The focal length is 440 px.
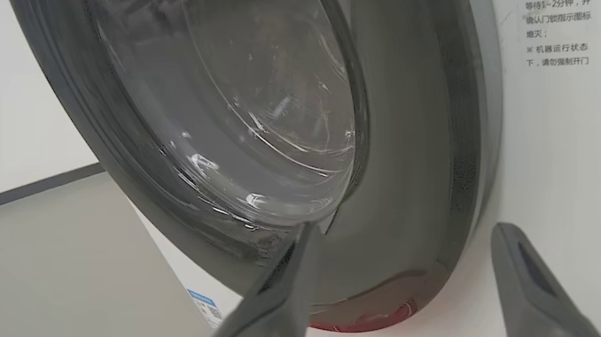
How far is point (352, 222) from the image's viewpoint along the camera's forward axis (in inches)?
11.67

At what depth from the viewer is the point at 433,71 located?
0.19 metres

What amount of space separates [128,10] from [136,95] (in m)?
0.09

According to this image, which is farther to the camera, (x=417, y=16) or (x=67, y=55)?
(x=67, y=55)

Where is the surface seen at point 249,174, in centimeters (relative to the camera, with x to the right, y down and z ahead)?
(-5.2, 0.7, 47.3)

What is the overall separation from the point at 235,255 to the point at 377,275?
18.2cm

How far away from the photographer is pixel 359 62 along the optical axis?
0.722 feet

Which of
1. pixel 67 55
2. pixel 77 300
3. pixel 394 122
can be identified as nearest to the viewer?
pixel 394 122

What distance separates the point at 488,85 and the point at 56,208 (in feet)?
4.29

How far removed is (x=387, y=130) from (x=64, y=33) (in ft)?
1.15

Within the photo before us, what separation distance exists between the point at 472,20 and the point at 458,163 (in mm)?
71

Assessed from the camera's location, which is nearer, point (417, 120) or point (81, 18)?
point (417, 120)

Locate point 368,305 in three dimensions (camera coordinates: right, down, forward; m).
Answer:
(0.052, 0.108, 0.341)

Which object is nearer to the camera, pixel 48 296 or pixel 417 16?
pixel 417 16

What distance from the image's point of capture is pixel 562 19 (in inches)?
6.91

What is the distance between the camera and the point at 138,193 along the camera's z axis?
505 millimetres

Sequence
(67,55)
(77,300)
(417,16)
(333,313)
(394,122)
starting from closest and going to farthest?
(417,16), (394,122), (333,313), (67,55), (77,300)

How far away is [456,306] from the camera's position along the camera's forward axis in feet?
1.07

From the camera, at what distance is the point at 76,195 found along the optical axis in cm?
131.4

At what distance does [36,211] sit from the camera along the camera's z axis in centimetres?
128.9

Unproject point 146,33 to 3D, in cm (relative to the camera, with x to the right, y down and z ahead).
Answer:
(-14.1, -12.6, 43.8)

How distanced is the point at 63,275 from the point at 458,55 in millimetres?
1064

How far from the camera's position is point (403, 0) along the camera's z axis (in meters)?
0.18
